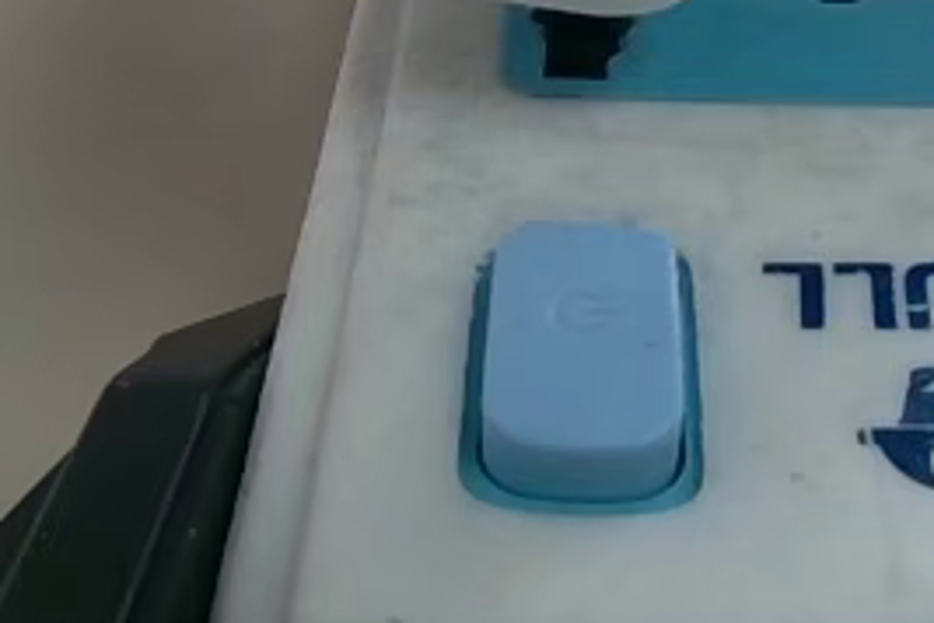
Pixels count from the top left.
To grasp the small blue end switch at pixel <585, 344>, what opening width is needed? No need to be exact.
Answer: 1 cm
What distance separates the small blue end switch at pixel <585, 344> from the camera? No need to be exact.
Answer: 8 cm
